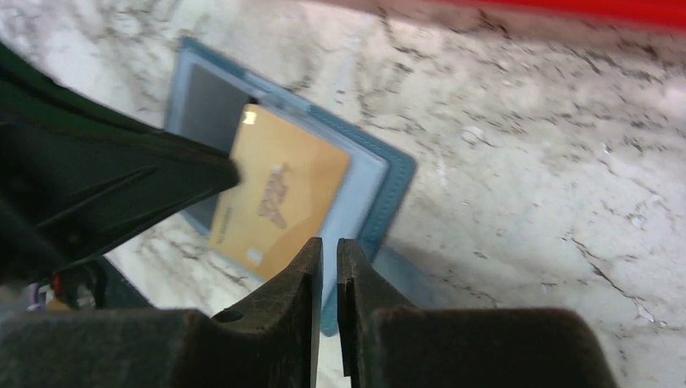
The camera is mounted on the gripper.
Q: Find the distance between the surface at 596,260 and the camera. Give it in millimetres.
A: 122 millimetres
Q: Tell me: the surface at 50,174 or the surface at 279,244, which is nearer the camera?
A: the surface at 50,174
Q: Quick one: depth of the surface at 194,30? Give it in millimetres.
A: 209 millimetres
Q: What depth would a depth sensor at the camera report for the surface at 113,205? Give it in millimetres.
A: 163 millimetres
